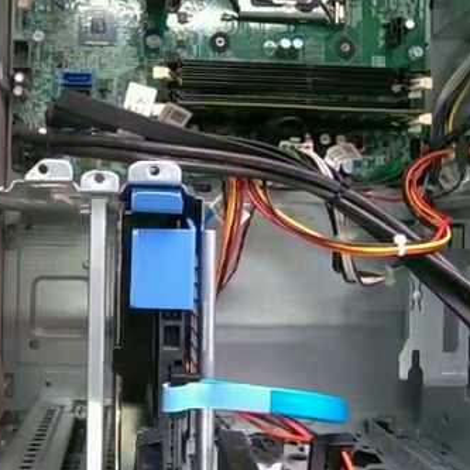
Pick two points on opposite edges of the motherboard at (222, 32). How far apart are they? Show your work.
True span ≈ 24.6 cm
Opposite edges: (13, 32), (426, 32)
Apparent span = 426 − 13 = 413 px
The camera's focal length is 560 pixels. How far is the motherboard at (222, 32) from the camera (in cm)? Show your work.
Distance from the camera = focal length × true span ÷ apparent span = 560 × 24.6 ÷ 413 = 33.4 cm
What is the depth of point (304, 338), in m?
0.34
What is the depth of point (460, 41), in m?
0.34
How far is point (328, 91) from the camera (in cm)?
32.5
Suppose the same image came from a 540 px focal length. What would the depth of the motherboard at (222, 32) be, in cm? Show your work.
Distance from the camera = focal length × true span ÷ apparent span = 540 × 24.6 ÷ 413 = 32.2 cm
